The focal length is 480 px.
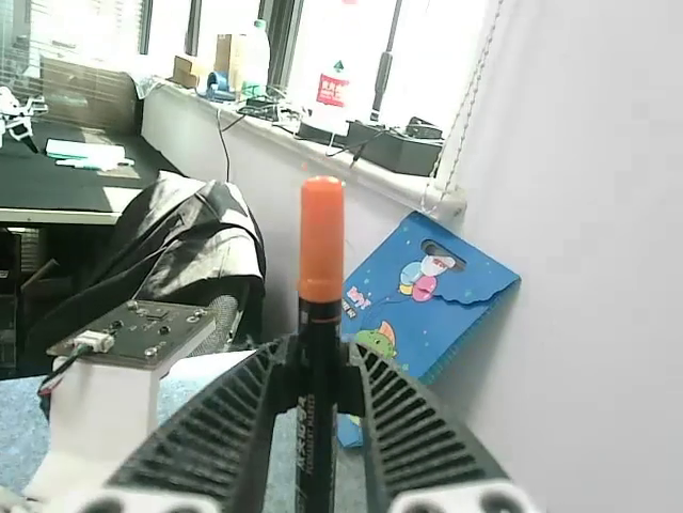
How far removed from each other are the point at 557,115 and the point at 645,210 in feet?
0.413

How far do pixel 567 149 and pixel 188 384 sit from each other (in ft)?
1.559

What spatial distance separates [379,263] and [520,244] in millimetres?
174

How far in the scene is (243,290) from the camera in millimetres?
695

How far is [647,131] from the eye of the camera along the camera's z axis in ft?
1.336

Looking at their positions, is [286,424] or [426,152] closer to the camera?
[286,424]

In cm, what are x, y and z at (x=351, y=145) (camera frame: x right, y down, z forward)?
(-0.1, -16.6, 72.0)

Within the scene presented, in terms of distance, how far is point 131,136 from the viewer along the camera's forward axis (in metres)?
1.603

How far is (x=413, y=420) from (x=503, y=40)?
0.524m

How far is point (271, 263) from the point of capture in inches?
36.52

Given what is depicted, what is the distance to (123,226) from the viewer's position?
830mm

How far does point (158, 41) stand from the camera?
1.725 m

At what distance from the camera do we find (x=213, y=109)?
1.112m

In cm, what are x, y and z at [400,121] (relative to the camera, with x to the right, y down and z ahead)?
(8.1, -22.7, 80.8)

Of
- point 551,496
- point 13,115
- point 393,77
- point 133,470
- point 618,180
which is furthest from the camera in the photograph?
point 13,115

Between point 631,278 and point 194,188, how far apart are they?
647 millimetres

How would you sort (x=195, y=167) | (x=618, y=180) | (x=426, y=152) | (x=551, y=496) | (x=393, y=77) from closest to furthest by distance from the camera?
(x=618, y=180) < (x=551, y=496) < (x=426, y=152) < (x=393, y=77) < (x=195, y=167)

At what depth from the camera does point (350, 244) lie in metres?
0.729

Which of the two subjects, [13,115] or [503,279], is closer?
[503,279]

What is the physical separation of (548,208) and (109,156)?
116.2cm

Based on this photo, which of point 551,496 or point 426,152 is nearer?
point 551,496

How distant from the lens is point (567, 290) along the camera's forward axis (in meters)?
0.463

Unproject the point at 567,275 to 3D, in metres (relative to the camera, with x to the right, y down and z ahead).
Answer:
(0.206, 0.017, 0.463)
